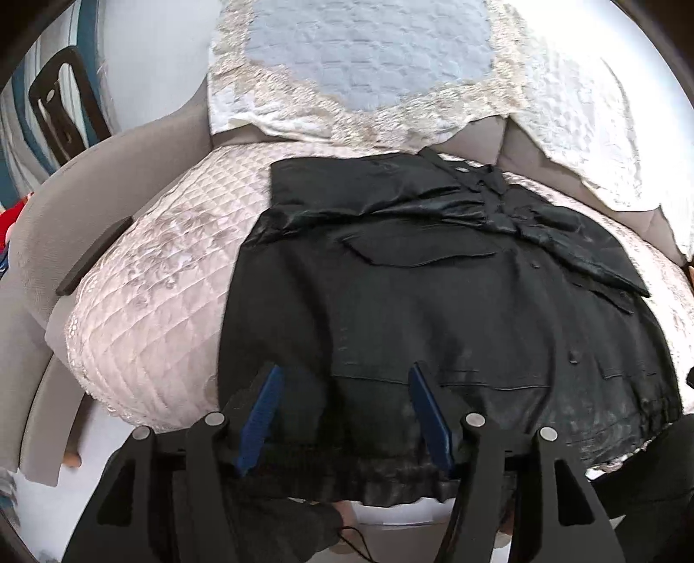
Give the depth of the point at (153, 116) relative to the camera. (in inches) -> About 12.6 in.
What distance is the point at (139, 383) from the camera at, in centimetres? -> About 16.7 cm.
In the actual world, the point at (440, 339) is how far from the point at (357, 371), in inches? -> About 2.5 in.
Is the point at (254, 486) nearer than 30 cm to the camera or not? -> Yes.
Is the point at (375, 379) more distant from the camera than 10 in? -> No.
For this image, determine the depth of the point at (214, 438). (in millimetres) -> About 61 mm.
